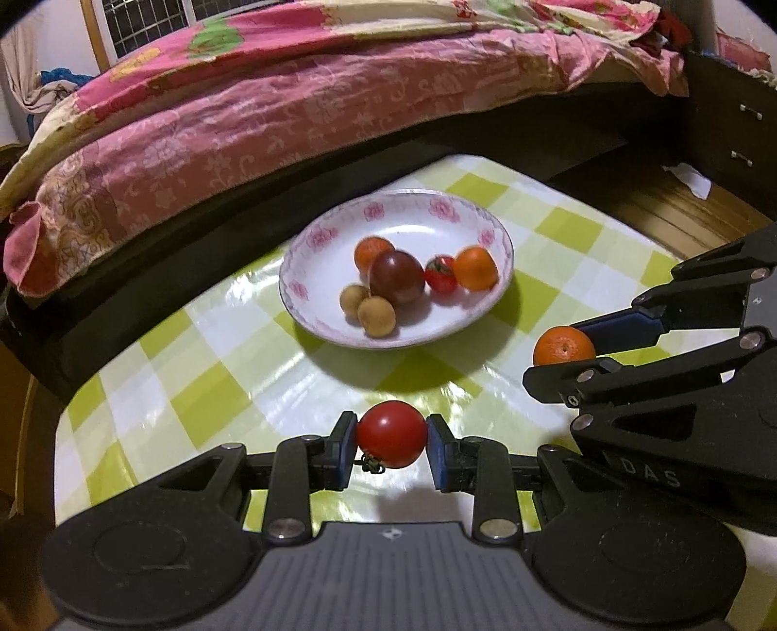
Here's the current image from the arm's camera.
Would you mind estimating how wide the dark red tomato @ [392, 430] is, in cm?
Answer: 2.8
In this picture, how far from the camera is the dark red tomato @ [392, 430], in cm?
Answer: 13.5
